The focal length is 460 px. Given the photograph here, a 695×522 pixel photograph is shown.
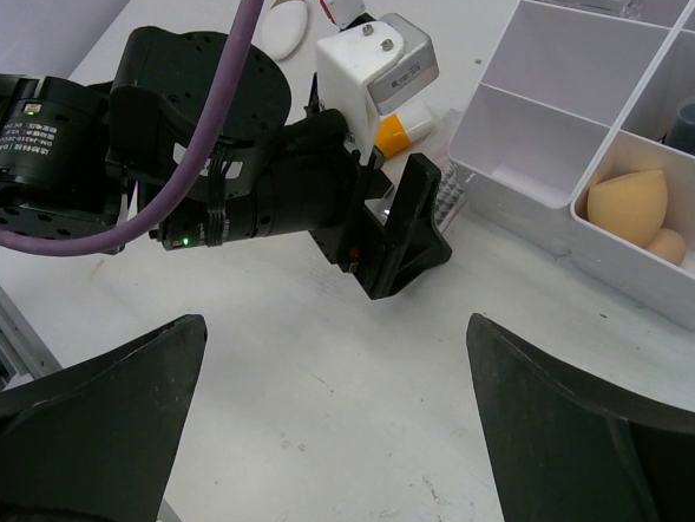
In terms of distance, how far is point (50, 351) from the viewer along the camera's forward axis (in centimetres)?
52.5

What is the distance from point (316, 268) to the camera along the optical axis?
1.363 feet

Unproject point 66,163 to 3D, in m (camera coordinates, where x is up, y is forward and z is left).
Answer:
(0.043, 0.205, 0.124)

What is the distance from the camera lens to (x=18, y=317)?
58.0cm

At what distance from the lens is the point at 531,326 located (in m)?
0.317

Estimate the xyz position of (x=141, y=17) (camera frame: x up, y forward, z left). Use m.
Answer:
(0.415, 0.798, 0.351)

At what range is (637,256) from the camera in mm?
247

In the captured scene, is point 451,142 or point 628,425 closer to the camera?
point 628,425

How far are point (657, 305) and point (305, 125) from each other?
9.46 inches

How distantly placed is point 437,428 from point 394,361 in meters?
0.058

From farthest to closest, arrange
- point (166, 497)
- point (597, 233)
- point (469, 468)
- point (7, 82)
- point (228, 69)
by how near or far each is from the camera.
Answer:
point (166, 497) → point (469, 468) → point (597, 233) → point (7, 82) → point (228, 69)

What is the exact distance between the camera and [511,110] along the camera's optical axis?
30.7 centimetres

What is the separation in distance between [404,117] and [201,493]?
1.196ft

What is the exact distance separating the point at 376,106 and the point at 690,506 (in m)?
0.224

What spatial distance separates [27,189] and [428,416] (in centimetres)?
26.8

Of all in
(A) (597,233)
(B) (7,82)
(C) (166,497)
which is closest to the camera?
(B) (7,82)

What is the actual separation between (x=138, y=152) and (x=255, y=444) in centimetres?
25.0

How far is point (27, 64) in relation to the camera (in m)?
0.792

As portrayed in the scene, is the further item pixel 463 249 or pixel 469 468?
pixel 463 249

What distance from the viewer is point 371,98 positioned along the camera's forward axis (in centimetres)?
24.2

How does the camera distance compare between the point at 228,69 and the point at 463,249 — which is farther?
the point at 463,249

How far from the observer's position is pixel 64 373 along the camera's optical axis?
9.5 cm

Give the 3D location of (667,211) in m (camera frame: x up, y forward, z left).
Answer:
(0.029, 0.269, -0.190)
